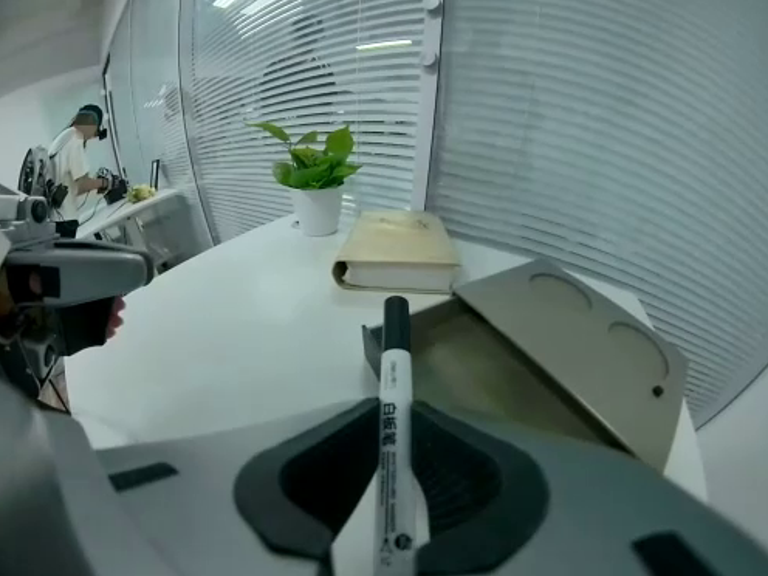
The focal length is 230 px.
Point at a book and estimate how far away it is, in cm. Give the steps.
Pixel: (398, 254)
Opposite edges: (342, 248), (458, 254)
Apparent span = sqrt((458 - 342)**2 + (254 - 248)**2) = 116 px
True span ~ 15.5 cm
Distance = focal length * true span / apparent span = 230 * 15.5 / 116 = 30.7 cm
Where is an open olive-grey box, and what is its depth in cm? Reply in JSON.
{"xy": [499, 367], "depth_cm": 21.2}
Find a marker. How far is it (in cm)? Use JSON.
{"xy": [395, 361], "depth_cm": 12.2}
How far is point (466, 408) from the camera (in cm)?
18.0
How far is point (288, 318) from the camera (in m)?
0.25
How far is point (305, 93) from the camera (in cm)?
43.1
